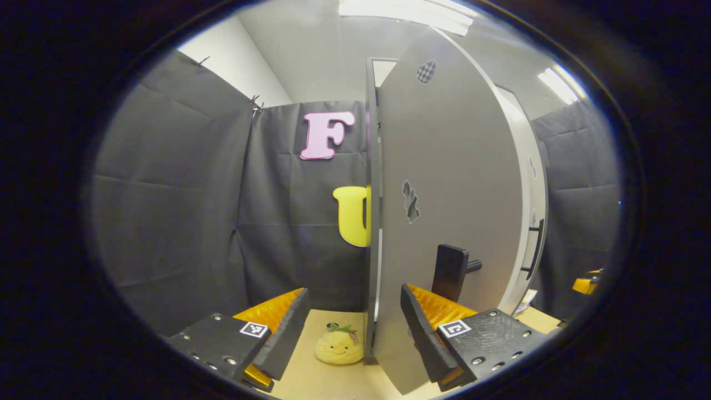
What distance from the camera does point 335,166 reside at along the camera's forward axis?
2.813 feet

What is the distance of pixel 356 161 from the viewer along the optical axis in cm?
86.1

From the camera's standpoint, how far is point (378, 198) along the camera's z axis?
33.2 cm

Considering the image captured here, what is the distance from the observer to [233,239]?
2.436 ft

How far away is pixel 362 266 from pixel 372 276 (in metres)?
0.519

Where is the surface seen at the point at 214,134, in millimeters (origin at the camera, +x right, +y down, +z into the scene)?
(-678, -372, 591)

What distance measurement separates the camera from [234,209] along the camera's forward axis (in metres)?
0.769

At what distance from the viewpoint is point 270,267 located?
2.581 feet

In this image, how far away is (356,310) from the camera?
82.0cm

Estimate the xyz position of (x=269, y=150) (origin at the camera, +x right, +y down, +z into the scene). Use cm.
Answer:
(-46.7, -32.0, 85.0)

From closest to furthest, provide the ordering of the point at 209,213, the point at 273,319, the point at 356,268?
the point at 273,319, the point at 209,213, the point at 356,268

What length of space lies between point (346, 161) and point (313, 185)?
0.211m

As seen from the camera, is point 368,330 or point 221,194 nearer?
point 368,330

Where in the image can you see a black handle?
(449, 272)

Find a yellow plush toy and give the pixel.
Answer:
(339, 346)

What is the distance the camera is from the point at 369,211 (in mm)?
353

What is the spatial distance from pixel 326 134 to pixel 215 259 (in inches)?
35.78

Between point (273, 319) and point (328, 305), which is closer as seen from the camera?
point (273, 319)

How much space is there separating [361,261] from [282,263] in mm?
400
